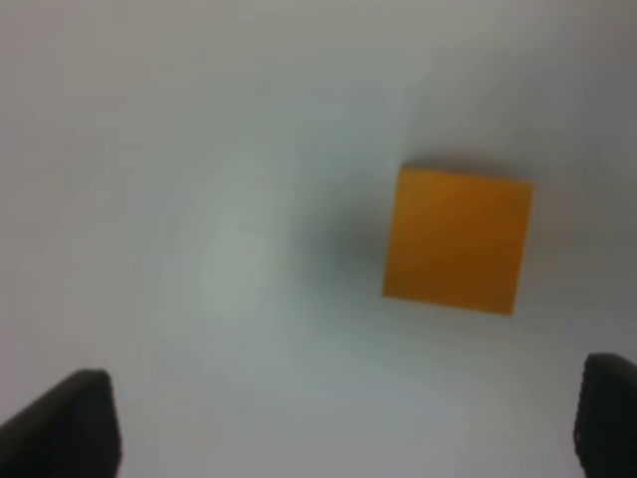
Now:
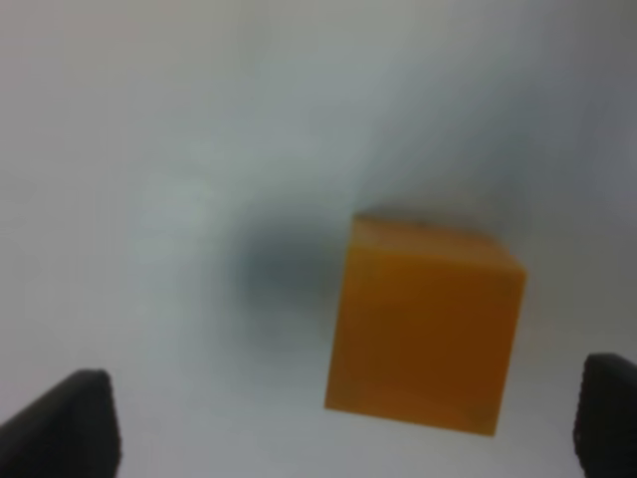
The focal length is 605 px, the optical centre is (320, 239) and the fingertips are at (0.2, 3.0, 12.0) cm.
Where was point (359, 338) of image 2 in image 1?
[407, 241]
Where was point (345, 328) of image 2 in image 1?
[398, 233]
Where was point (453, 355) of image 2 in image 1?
[478, 251]
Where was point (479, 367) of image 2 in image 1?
[498, 261]
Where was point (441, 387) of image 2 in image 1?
[470, 277]
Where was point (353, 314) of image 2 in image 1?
[403, 222]
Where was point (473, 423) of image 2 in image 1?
[494, 305]
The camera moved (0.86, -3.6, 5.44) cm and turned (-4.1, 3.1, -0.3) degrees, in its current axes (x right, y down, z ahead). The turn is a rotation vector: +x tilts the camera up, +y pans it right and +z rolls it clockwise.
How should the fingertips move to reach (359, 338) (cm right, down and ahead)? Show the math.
In image 1: (407, 241)
Lens distortion: small
Without the rotation = (407, 241) rotated by (4.1, -3.1, 0.3) degrees = (374, 198)
Disparity in y = 198 − 338 = -140 px
Pixels from centre = 198 − 239 = -41 px
Depth = (focal length × move down − pixels from centre × move ahead) ÷ disparity = (605 × (-3.6) − (-41) × 5.44) ÷ (-140) = (-2178 − (-223.04)) ÷ (-140) = -1954.96 ÷ (-140) = 14.0 cm
Right of the camera = (x − centre x) × depth ÷ focal length = (359 − 320) × 14.0 ÷ 605 = 0.9 cm
Down from the camera = (y − centre y) × depth ÷ focal length = (338 − 239) × 14.0 ÷ 605 = 2.3 cm
From the fingertips = (right, down, depth) − fingertips = (0.9, 2.3, 14.0) − (0.2, 3.0, 12.0) = (0.7, -0.7, 2.0) cm
Would closing now pinch that exact spot? no
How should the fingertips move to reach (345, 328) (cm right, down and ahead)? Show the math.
In image 1: (398, 233)
Lens distortion: small
Without the rotation = (398, 233) rotated by (4.1, -3.1, 0.3) degrees = (365, 190)
Disparity in y = 190 − 328 = -138 px
Pixels from centre = 190 − 239 = -49 px
Depth = (focal length × move down − pixels from centre × move ahead) ÷ disparity = (605 × (-3.6) − (-49) × 5.44) ÷ (-138) = (-2178 − (-266.56)) ÷ (-138) = -1911.44 ÷ (-138) = 13.9 cm
Right of the camera = (x − centre x) × depth ÷ focal length = (345 − 320) × 13.9 ÷ 605 = 0.6 cm
Down from the camera = (y − centre y) × depth ÷ focal length = (328 − 239) × 13.9 ÷ 605 = 2.0 cm
From the fingertips = (right, down, depth) − fingertips = (0.6, 2.0, 13.9) − (0.2, 3.0, 12.0) = (0.4, -1.0, 1.9) cm
Would closing now pinch that exact spot? no
